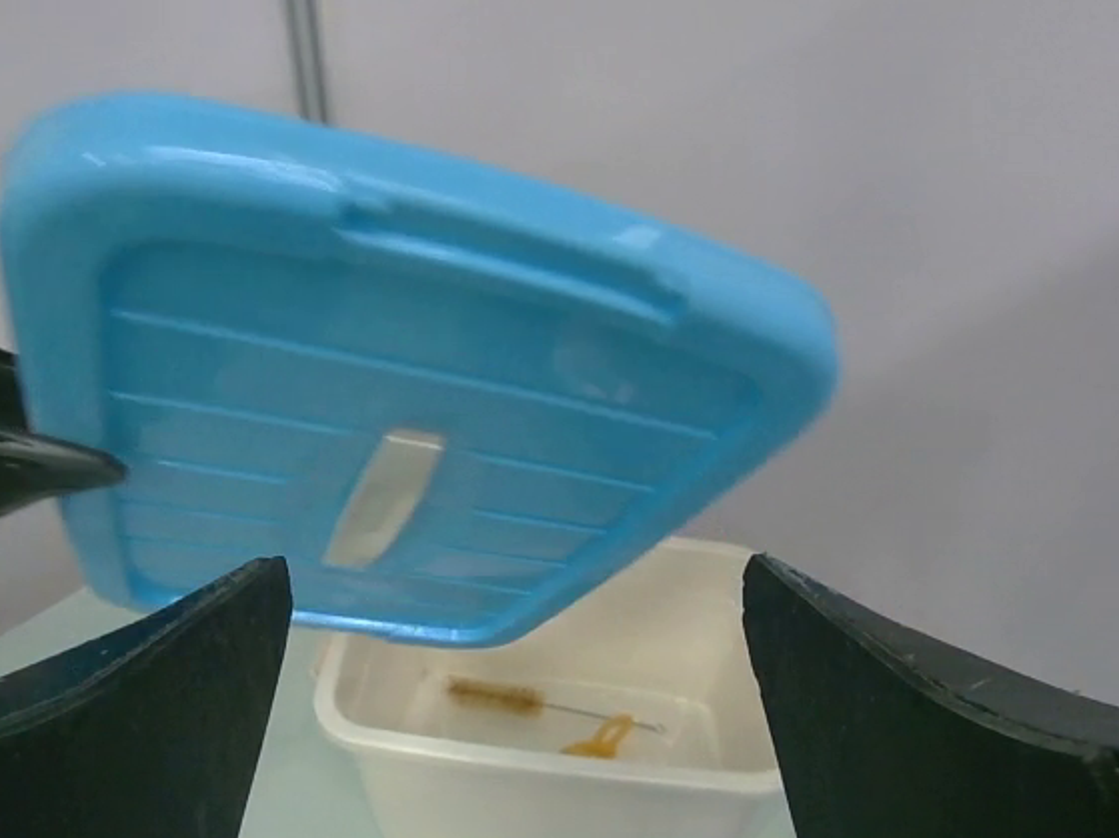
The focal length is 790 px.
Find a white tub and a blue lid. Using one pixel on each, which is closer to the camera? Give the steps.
White tub: pixel (463, 781), depth ≈ 51.6 cm
Blue lid: pixel (445, 381), depth ≈ 23.3 cm
Comparison: 23.3 < 51.6
Closer to the camera: blue lid
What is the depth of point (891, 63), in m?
0.55
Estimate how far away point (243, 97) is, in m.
0.85
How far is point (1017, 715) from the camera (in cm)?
7.4
